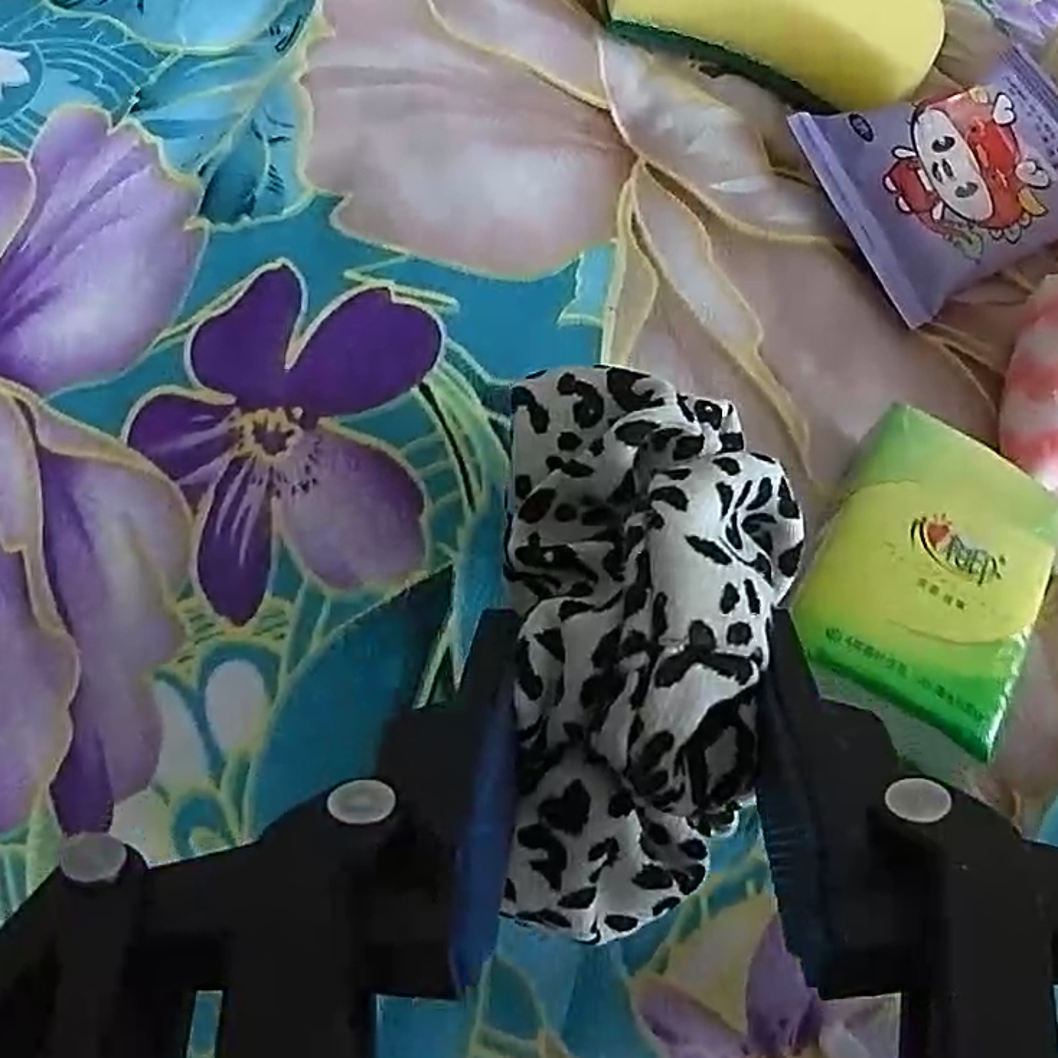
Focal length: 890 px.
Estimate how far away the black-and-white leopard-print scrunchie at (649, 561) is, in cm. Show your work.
Real span ≈ 2.9 cm
Opposite edges: (520, 650), (765, 663)
Span in pixels = √((765 − 520)² + (663 − 650)²) = 245 px
Depth = focal length × real span ÷ span in pixels = 890 × 2.9 ÷ 245 = 10.5 cm
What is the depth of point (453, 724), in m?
0.092
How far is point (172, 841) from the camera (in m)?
0.120
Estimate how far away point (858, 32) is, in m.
0.222
